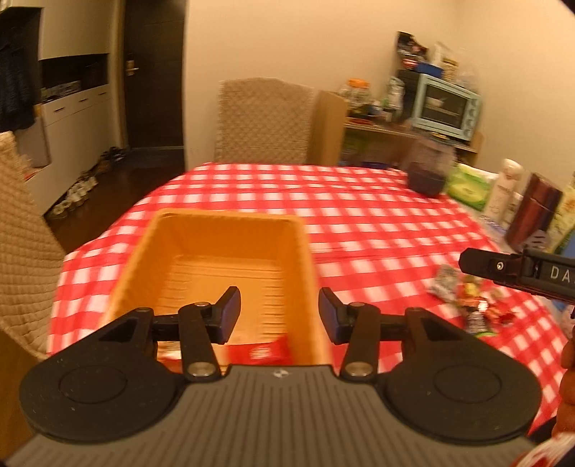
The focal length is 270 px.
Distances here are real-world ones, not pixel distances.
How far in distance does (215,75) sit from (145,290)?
4.236 feet

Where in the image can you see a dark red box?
(532, 212)

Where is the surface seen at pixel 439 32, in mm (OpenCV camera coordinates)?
(1008, -1226, 1119)

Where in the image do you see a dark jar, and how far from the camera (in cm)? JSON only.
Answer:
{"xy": [429, 169], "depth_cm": 61.1}

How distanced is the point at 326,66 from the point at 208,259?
1307 mm

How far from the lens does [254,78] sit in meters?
1.077

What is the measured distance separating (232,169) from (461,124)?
1.332 metres

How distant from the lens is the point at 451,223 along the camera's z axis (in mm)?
538

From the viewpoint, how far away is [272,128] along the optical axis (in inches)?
47.15

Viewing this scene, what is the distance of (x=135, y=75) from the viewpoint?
2.375m

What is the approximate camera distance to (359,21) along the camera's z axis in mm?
1109

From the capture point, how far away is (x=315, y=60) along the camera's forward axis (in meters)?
1.226

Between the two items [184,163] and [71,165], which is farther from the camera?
[184,163]

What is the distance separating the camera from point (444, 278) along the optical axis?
359mm

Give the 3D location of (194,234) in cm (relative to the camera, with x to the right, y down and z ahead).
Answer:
(-12.3, 1.1, 37.3)

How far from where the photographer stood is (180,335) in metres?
0.076

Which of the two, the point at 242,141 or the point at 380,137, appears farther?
the point at 380,137

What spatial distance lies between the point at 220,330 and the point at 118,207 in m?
2.121

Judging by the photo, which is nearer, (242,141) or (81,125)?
(242,141)

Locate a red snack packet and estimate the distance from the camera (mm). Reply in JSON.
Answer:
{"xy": [264, 352], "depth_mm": 244}

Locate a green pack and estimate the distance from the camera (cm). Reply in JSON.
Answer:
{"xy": [469, 187], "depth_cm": 63.9}

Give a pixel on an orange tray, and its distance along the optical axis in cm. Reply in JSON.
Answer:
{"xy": [302, 259], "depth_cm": 31.3}

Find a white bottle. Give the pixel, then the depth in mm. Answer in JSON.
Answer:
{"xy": [503, 190], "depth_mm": 508}
